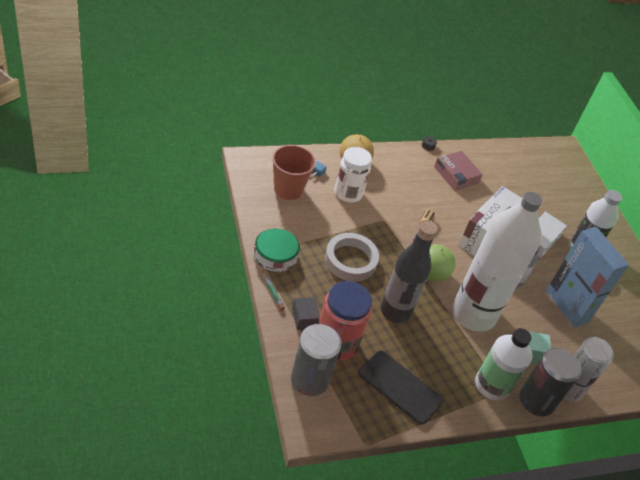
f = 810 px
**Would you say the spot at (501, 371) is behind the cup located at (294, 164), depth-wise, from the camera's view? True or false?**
False

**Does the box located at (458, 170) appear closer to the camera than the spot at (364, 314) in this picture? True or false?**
False

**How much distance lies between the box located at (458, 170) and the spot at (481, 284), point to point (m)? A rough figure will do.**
0.4 m

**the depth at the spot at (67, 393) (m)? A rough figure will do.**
2.2 m

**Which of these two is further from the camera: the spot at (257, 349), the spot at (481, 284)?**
The spot at (257, 349)

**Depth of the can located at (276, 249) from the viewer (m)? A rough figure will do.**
1.5 m

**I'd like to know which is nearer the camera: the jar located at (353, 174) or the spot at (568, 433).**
The jar located at (353, 174)

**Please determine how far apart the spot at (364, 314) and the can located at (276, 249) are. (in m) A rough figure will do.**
0.3 m

